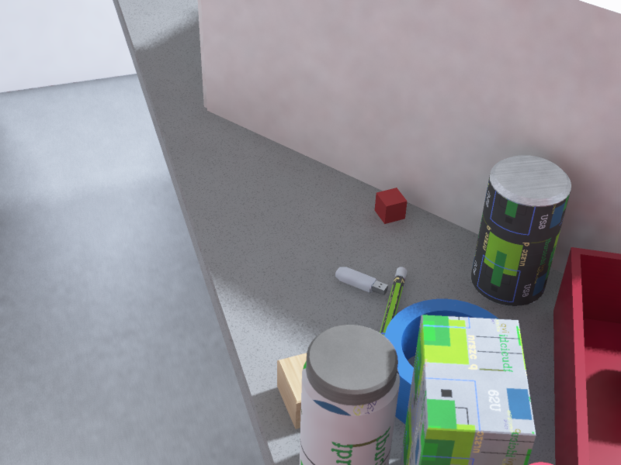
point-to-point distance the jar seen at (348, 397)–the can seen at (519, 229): 25.3 cm
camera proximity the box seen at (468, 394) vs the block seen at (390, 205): The box
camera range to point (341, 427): 60.7 cm
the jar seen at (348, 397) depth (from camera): 59.1 cm
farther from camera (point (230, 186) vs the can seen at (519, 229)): Point (230, 186)
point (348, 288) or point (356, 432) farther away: Point (348, 288)
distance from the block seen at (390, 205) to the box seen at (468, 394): 36.2 cm
